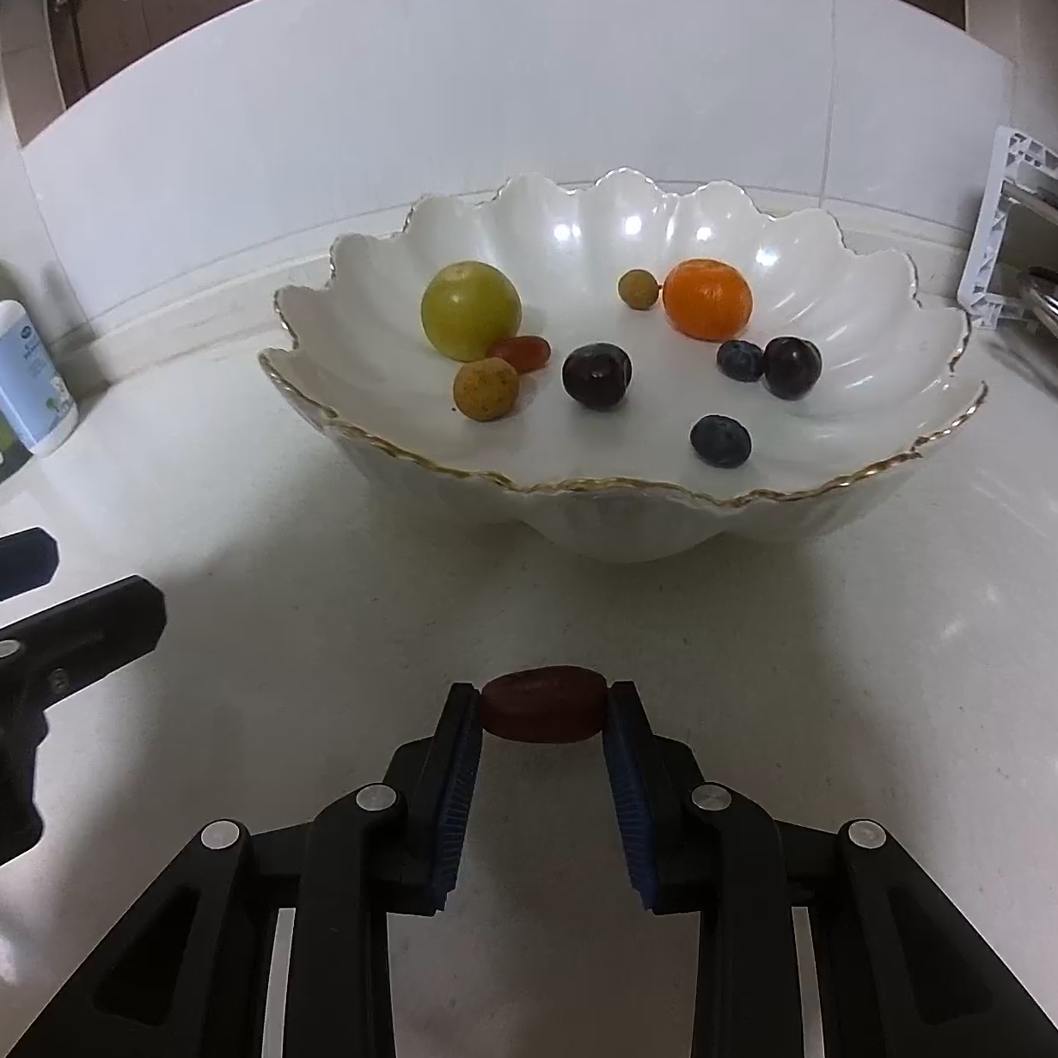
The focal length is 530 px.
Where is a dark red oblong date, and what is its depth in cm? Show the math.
Location: (550, 702)
Edge pixels: (543, 668), (543, 743)
Span in the image = 743 - 668 = 75 px
Real span ≈ 1.8 cm
Distance = focal length × real span / span in the image = 530 × 1.8 / 75 = 12.7 cm
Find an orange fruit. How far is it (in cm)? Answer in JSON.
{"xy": [707, 299], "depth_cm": 22.0}
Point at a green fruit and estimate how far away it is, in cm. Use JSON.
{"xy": [469, 307], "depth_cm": 21.3}
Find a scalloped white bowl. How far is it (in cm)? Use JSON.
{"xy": [617, 486], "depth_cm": 9.5}
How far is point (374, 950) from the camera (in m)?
0.048
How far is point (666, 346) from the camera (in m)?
0.236
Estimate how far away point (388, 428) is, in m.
0.185
